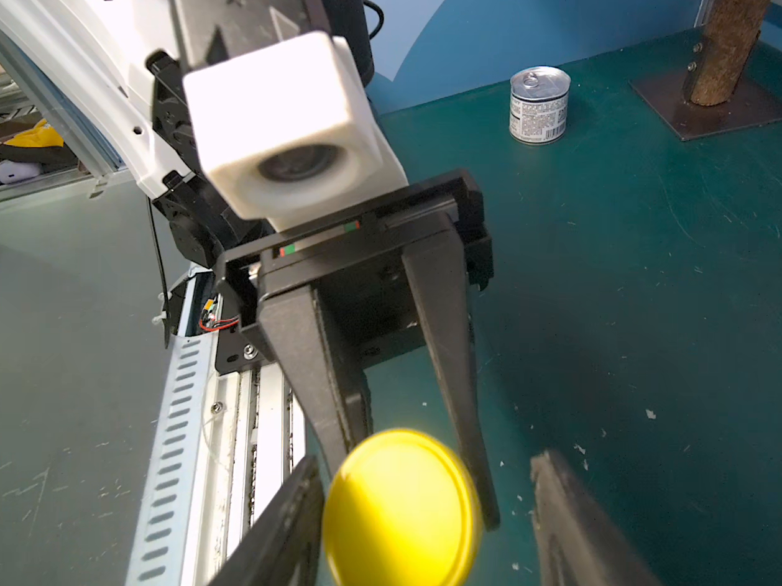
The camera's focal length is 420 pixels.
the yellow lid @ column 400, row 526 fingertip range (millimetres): 11
